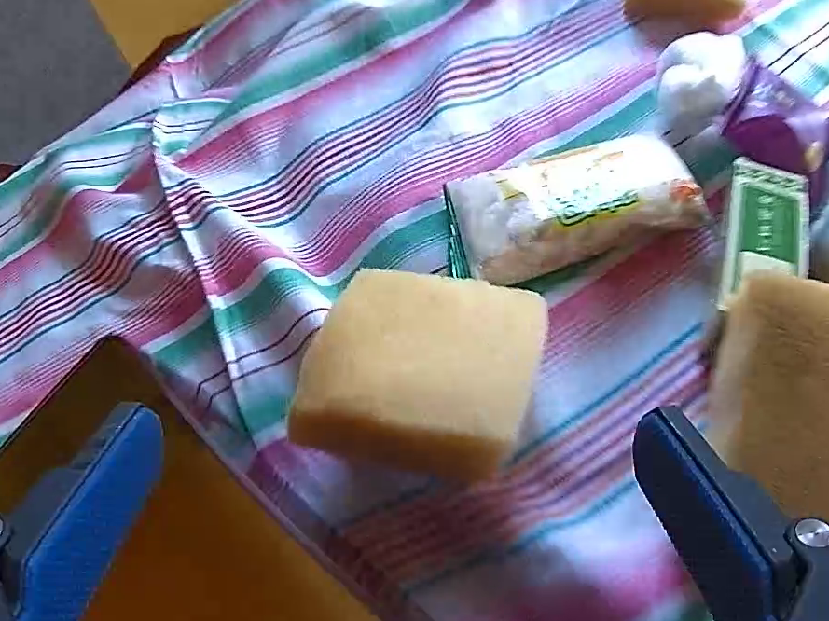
To check whether a tray fits between them, you run a ruler from the tan sponge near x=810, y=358 toward the yellow sponge block near x=417, y=375. Which way in the picture does it point, right or left? Answer: left
The arm must reach the tan sponge, starting from the yellow sponge block near x=417, y=375; which direction across the image is that, right or left? Answer: right
